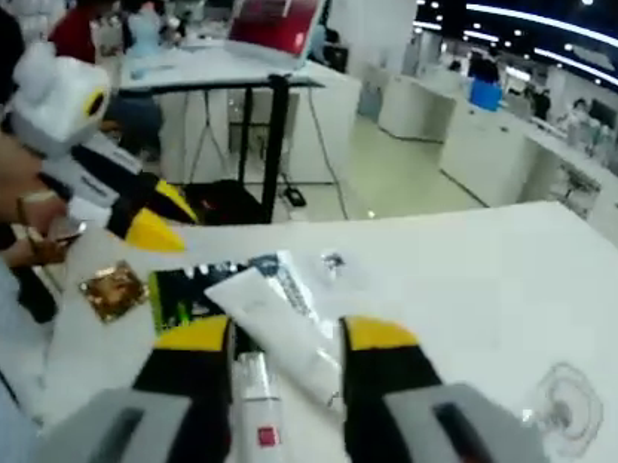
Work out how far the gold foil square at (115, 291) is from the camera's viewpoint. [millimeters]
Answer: 265 mm.
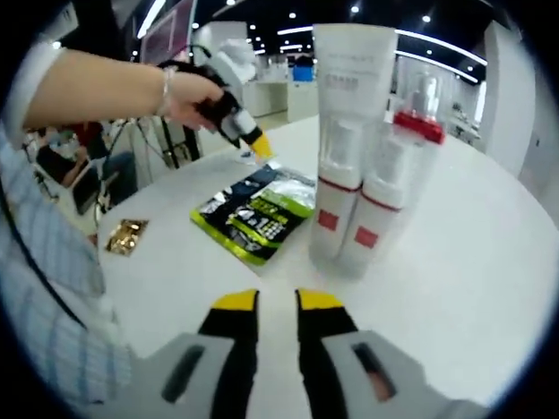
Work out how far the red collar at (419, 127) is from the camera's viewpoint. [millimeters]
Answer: 80 mm.
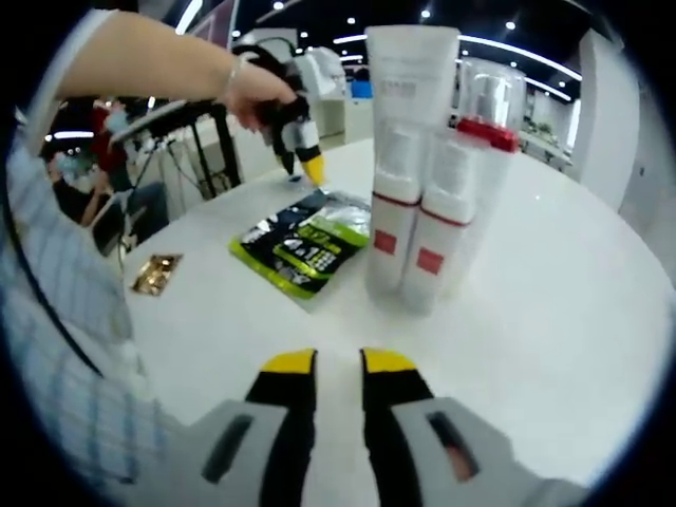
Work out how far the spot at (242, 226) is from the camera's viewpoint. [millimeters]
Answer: 250 mm.
